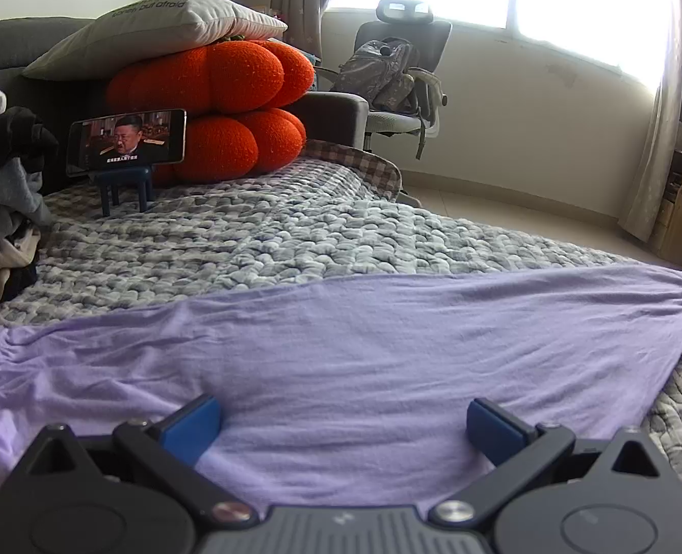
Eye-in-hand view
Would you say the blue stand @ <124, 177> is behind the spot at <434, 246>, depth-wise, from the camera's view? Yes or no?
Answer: yes
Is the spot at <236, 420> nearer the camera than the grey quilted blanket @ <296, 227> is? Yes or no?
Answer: yes
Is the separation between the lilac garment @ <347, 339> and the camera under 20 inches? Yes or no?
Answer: yes
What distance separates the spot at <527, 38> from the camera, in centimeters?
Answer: 178.3 centimeters
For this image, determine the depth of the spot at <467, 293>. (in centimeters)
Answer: 24.5 centimeters
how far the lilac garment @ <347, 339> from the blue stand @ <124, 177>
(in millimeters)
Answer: 383 millimeters
